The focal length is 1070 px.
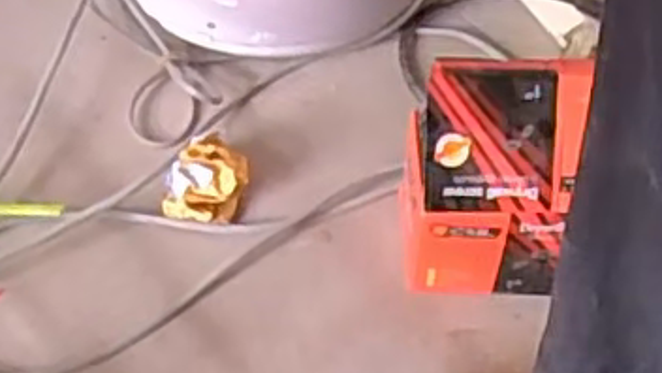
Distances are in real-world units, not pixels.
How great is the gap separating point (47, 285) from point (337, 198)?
19.0cm

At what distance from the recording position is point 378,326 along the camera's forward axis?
65.3cm

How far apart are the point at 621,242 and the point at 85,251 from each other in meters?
0.398

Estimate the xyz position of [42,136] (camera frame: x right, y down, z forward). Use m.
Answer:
(-0.200, -0.035, 0.737)

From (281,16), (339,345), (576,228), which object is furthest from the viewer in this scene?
(281,16)

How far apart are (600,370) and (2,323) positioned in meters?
0.376

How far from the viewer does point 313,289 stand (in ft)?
2.186

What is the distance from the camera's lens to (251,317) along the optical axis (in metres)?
0.648

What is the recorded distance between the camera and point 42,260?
2.182ft

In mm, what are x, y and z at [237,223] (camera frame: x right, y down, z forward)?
(-60, 23, 686)

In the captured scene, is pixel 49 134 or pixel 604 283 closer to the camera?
pixel 604 283

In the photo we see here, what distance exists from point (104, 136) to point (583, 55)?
1.076 ft

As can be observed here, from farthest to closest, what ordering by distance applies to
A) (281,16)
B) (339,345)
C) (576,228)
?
(281,16)
(339,345)
(576,228)

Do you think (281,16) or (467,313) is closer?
(467,313)

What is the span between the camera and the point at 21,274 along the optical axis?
0.658 m

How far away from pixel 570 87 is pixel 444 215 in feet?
0.321

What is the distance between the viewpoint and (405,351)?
0.641 metres

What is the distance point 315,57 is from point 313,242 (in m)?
0.154

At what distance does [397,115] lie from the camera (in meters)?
0.759

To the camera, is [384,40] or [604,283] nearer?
[604,283]

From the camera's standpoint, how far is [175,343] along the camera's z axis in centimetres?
63.4

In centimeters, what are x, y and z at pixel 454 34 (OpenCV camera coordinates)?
(9.3, -11.5, 81.7)

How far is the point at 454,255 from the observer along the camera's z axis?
2.065 feet
